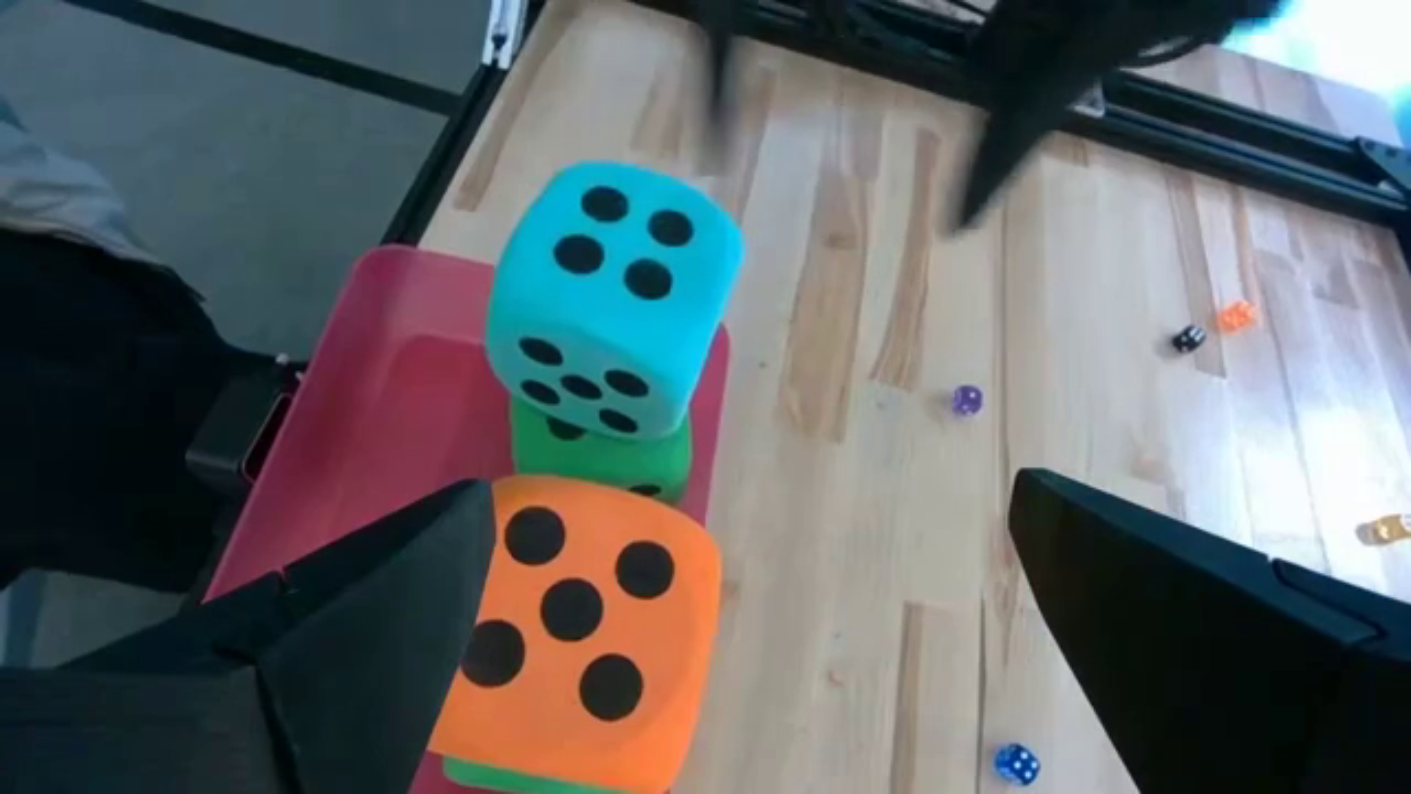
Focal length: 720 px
Width-wise, the teal die at x=607, y=287 comes in at 8 cm.
Of the pink mat at x=378, y=420 and the teal die at x=607, y=287, nearest the camera position is the teal die.
The orange-red die at x=572, y=631 appears at a camera distance of 19 cm.
distance from the pink mat at x=378, y=420 to the orange-red die at x=572, y=631 is roughly 23 cm
